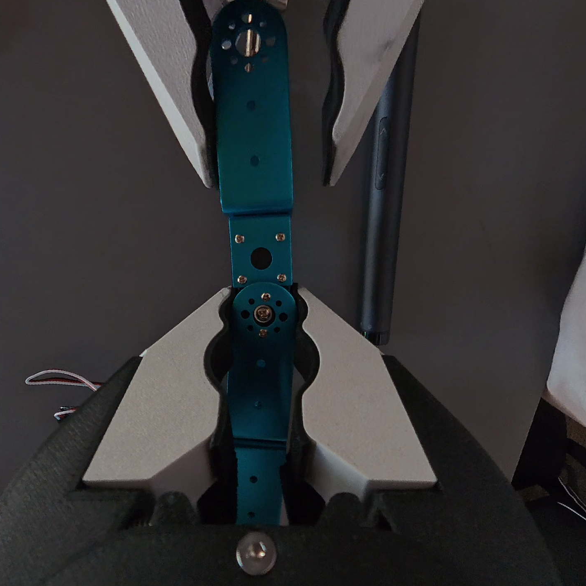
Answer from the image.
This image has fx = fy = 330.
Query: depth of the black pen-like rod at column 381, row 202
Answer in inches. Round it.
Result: Maybe 7 inches.
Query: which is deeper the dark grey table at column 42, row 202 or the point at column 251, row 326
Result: I'd go with the dark grey table at column 42, row 202.
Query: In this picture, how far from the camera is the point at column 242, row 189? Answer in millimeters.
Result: I'd say 118 millimeters.
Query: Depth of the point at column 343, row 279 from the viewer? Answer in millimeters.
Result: About 195 millimeters.
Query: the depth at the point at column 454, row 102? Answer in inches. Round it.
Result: Roughly 7 inches.
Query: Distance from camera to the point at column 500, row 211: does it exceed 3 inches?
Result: Yes.
